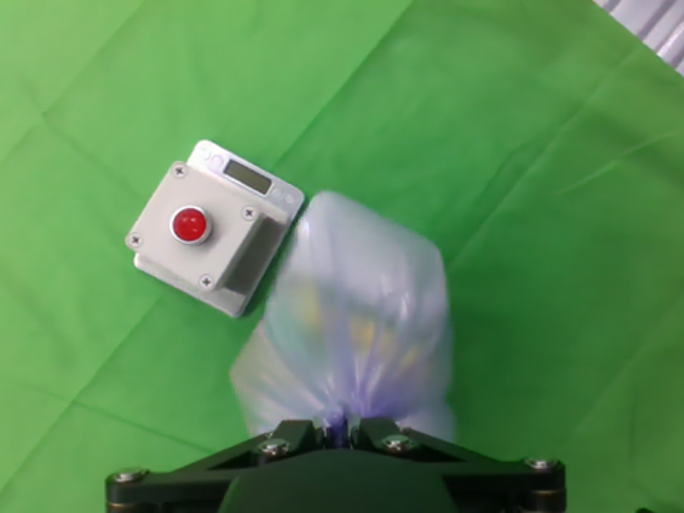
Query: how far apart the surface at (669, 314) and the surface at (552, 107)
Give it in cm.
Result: 21.4
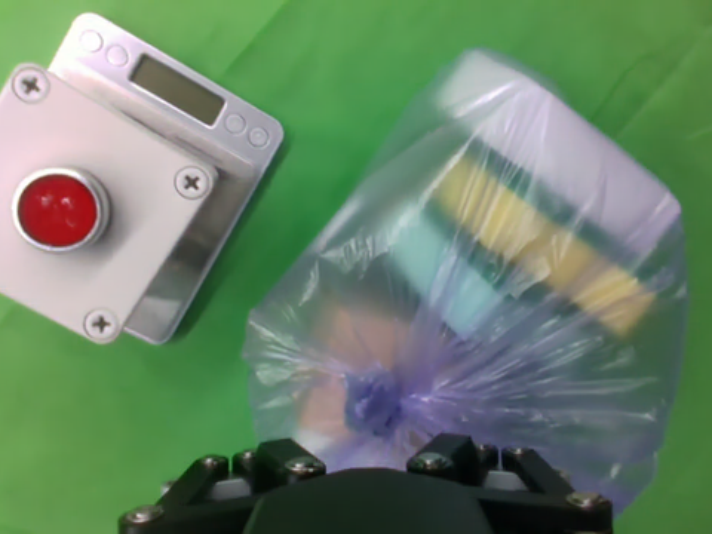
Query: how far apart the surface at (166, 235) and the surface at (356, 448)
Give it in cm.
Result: 11.6
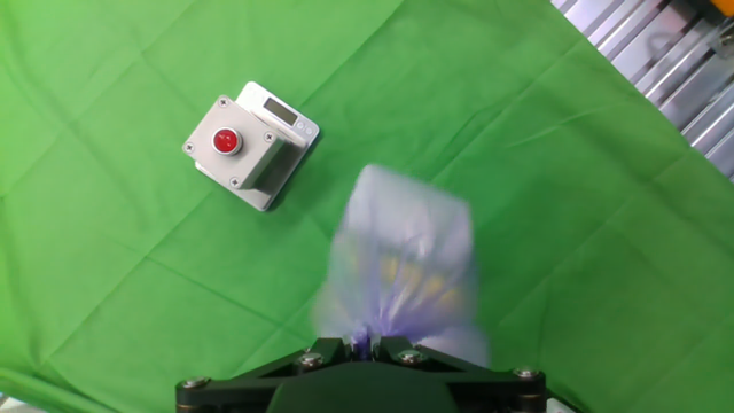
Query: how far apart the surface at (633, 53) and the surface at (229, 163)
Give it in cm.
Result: 48.5
